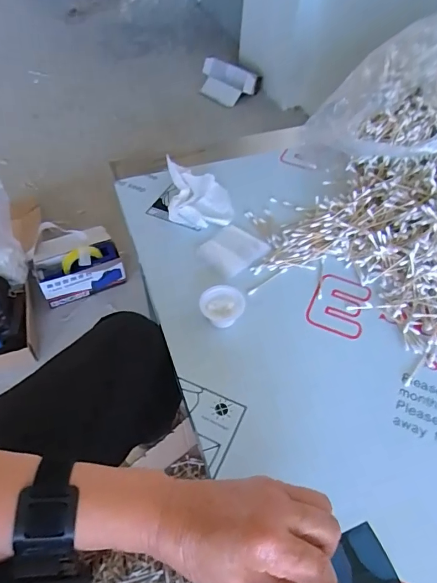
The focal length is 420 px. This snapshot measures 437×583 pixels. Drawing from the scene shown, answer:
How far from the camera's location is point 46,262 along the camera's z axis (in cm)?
108.1

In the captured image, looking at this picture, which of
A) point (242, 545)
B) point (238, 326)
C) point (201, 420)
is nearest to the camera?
point (242, 545)

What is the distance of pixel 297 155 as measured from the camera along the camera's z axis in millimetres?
753

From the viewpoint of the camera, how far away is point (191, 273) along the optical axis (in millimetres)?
569

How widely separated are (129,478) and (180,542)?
5.5 cm

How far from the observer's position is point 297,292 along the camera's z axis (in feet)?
1.807

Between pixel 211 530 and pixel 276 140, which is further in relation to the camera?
pixel 276 140

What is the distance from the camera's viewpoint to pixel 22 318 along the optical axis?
99.5cm

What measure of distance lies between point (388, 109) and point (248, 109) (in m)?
1.237

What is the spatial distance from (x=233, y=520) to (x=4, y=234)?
0.954 m

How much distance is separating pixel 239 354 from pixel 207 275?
0.114 metres

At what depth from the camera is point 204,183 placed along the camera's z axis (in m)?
0.646

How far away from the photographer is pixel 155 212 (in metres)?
0.648

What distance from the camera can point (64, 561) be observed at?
26.2 cm

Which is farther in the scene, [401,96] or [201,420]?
[401,96]

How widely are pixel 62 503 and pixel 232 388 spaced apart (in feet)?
0.921

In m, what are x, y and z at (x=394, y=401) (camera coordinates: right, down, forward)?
(0.195, 0.122, 0.465)

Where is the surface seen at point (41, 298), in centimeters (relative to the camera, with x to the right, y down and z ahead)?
(-45.7, 1.8, 108.6)

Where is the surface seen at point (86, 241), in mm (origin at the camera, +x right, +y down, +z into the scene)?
(-339, -127, 1080)

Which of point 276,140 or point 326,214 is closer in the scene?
point 326,214

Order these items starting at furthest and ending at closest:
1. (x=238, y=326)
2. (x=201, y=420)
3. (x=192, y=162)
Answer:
(x=192, y=162) > (x=238, y=326) > (x=201, y=420)

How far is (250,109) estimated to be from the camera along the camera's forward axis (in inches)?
68.69

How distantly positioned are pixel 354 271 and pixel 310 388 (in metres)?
0.182
